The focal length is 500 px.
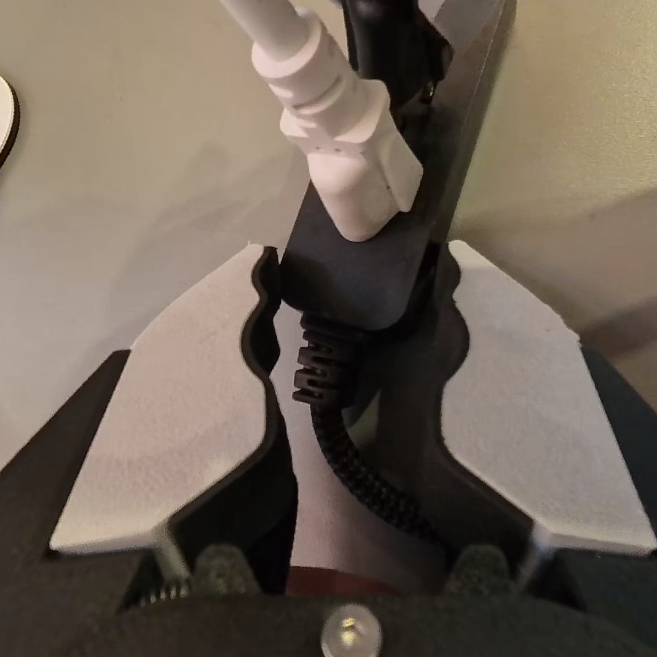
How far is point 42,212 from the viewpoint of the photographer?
0.660 ft

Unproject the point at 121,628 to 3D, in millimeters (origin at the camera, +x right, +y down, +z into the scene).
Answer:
(-20, 29, 53)

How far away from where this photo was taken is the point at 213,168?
17.8 centimetres

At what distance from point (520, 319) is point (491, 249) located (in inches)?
2.01

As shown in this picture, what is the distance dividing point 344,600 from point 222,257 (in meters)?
0.13

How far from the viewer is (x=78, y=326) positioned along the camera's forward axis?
18.5cm

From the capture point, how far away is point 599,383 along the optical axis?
8.2 centimetres

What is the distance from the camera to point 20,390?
0.19 m

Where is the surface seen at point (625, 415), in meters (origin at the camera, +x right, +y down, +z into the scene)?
(0.047, 0.013, 0.076)

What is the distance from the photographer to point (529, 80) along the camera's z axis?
14.5 centimetres

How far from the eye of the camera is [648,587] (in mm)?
57

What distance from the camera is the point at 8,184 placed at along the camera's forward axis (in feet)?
0.69

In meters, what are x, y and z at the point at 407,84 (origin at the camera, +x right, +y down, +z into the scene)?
(0.019, -0.058, 0.111)

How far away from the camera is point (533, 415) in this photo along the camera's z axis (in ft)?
0.25
